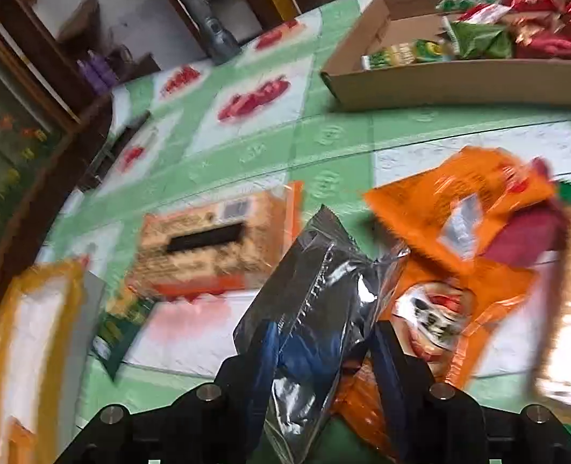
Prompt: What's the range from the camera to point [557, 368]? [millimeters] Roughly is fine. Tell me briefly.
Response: Roughly 75 millimeters from the viewpoint.

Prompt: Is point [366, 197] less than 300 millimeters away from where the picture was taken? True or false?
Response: True

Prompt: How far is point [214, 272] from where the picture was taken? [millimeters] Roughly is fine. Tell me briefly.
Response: Its depth is about 174 millimeters.

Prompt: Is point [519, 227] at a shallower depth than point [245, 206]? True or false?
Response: True

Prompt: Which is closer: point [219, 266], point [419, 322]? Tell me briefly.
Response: That's point [419, 322].

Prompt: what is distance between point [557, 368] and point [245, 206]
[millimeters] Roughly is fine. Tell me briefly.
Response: Estimated: 172 millimeters.

